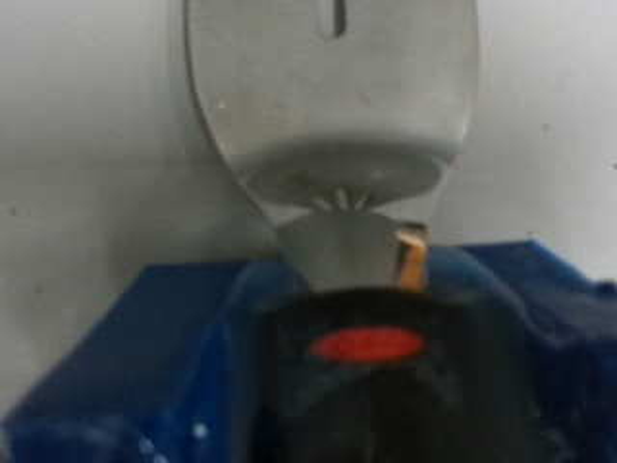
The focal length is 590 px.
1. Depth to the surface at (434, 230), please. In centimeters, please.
17.8 centimeters
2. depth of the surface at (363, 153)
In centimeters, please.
16.2 centimeters
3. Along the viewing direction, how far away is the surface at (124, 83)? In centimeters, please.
17.8 centimeters
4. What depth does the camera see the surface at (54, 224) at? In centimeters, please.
17.7 centimeters
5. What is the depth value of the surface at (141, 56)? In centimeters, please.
17.8 centimeters
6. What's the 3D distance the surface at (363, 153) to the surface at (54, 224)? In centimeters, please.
9.4 centimeters
